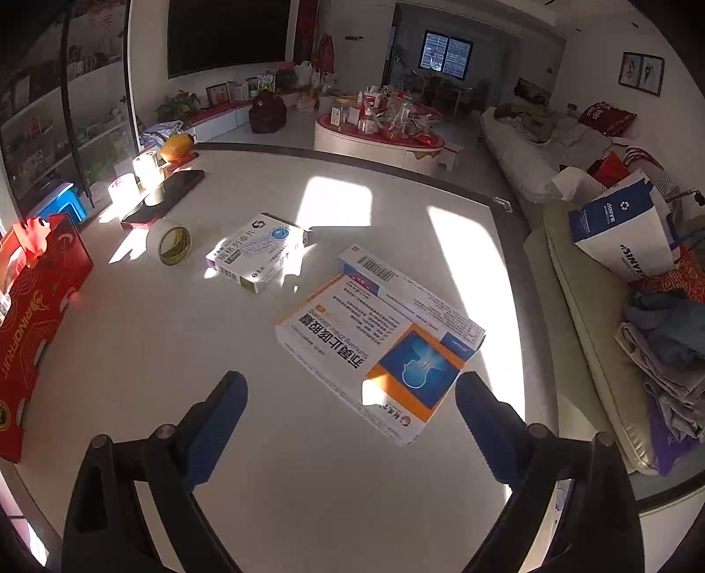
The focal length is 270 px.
1. i need the depth for the flatter white carton at pixel [423, 295]
a: 4.4 cm
b: 20.2 cm
c: 9.5 cm
d: 2.1 cm
b
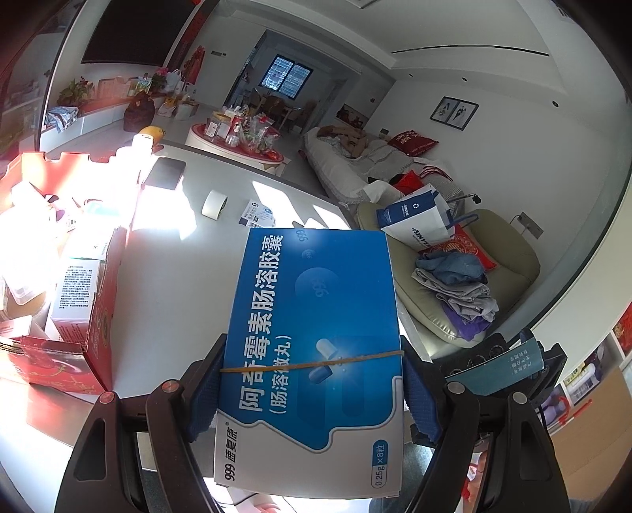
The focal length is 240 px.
2. i need the depth for the blue medicine box at pixel [316, 315]
a: 10.2 cm
b: 4.7 cm
a
